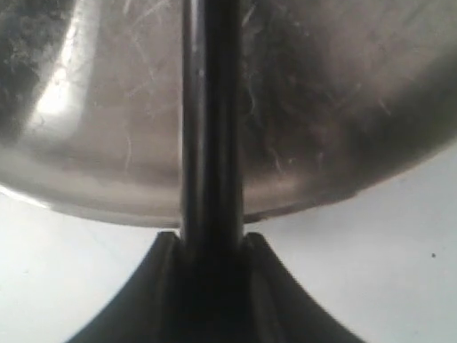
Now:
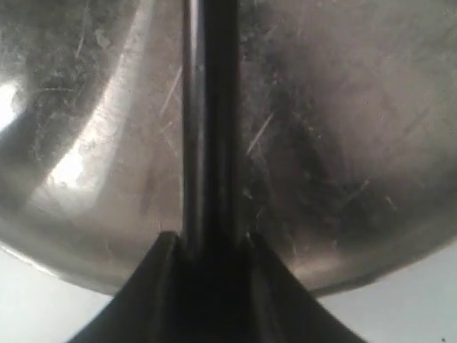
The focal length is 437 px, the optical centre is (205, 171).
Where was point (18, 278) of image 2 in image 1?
out of view
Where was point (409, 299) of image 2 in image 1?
[400, 210]
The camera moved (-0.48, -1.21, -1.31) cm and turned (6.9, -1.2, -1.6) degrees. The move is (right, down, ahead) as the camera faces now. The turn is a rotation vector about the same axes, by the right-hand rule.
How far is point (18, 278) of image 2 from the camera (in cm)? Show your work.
Match in image 1: out of view, so can't triangulate
Estimated depth ≈ 17.0 cm
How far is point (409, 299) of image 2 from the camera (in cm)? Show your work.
Match in image 1: (400, 210)
Lens distortion: small
With the camera's turn undone = (400, 210) rotated by (-6.9, 1.2, 1.6) degrees = (413, 270)
Disparity in y = 270 − 299 = -29 px
Pixels from centre = 270 − 171 = 99 px
Depth = (focal length × move down − pixels from centre × move ahead) ÷ disparity = (437 × (-1.21) − 99 × (-1.31)) ÷ (-29) = (-528.77 − (-129.69)) ÷ (-29) = -399.08 ÷ (-29) = 13.8 cm
